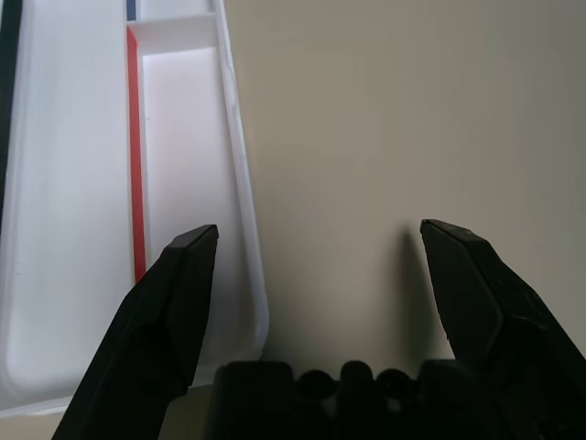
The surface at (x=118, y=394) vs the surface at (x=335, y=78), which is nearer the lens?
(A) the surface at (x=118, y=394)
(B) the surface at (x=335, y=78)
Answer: A
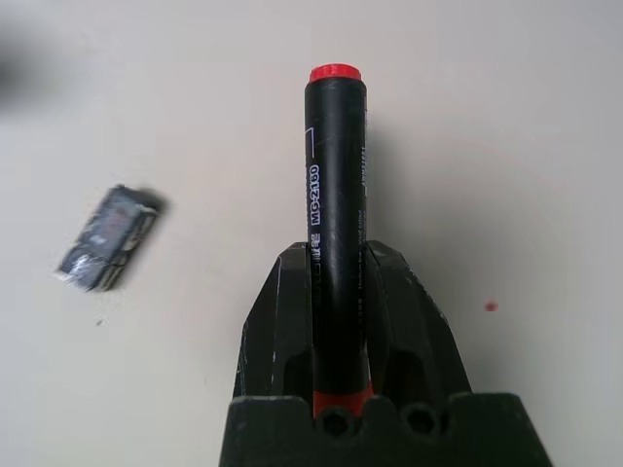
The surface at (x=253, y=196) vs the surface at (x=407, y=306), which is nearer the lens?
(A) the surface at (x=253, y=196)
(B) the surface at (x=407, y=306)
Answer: B
